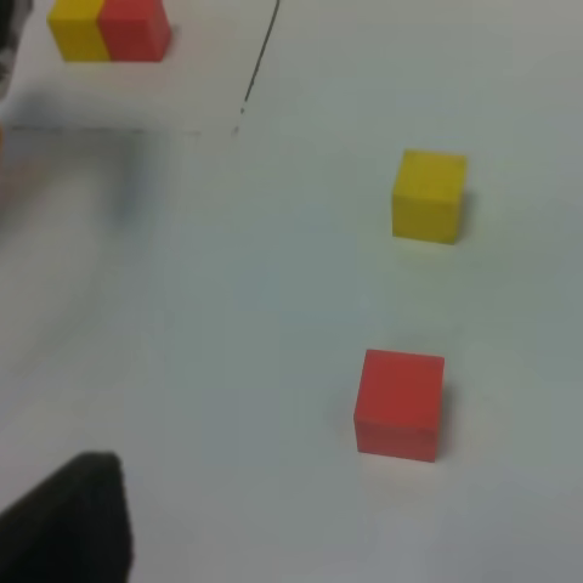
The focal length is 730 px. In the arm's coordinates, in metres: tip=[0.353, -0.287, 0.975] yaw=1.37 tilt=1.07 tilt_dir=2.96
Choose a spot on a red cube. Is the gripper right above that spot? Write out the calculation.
Red cube: pixel (401, 405)
Going straight down, the gripper lands: below the image
Error right in the image: about 0.011 m
Error up in the image: about 0.130 m
Image right, in the arm's axes = (cos(yaw), sin(yaw)) = (cos(1.37), sin(1.37)) = (0.199, 0.980)
Image up, in the arm's axes = (-sin(yaw), cos(yaw)) = (-0.980, 0.199)
Move = error right * image right + error up * image up = 0.011 * (0.199, 0.980) + 0.130 * (-0.980, 0.199) = (-0.125, 0.037) m
Goal = tip + move = (0.353, -0.287) + (-0.125, 0.037) = (0.228, -0.250) m
Length of the move = sqrt((-0.125)^2 + 0.037^2) = 0.130 m
Lined up (within 0.02 m)? 0.130 >= 0.02, so no
